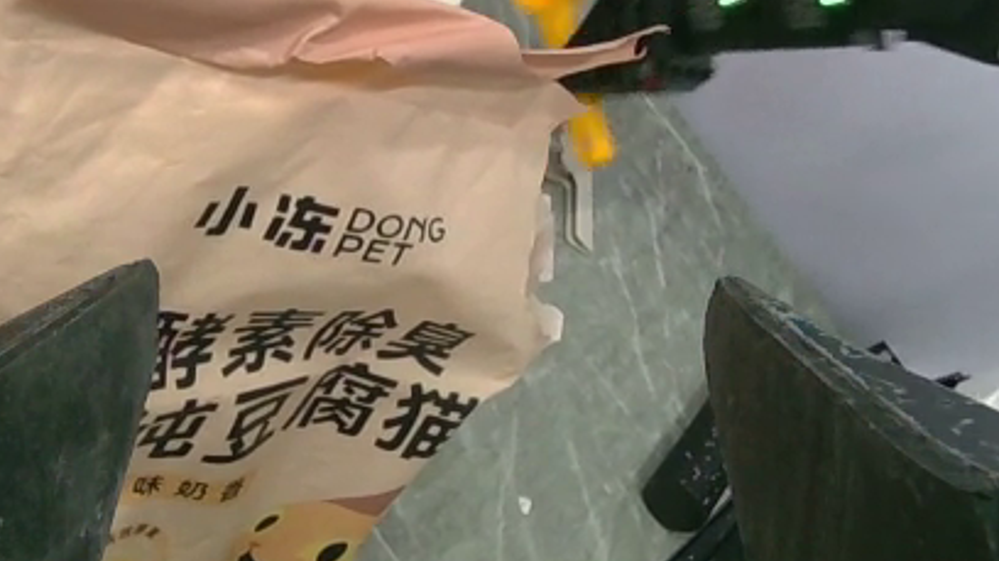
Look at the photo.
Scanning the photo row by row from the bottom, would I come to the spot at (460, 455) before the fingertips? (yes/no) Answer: Yes.
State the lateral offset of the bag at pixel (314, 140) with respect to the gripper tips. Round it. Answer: Roughly 1 in to the left.
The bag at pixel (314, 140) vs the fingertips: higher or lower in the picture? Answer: The bag at pixel (314, 140) is higher in the picture.
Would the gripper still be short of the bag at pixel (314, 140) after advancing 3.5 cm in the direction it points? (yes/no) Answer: Yes
